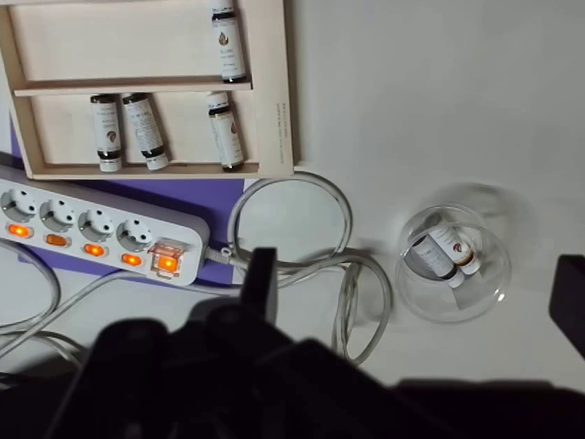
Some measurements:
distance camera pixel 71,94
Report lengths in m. 0.532 metres
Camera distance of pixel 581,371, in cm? 63.8 centimetres
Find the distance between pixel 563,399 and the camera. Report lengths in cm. 9.1 centimetres
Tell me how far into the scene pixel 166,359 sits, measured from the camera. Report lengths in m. 0.109 metres
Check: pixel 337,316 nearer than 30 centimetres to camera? nope
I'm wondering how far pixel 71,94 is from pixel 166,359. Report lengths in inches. 19.4 inches
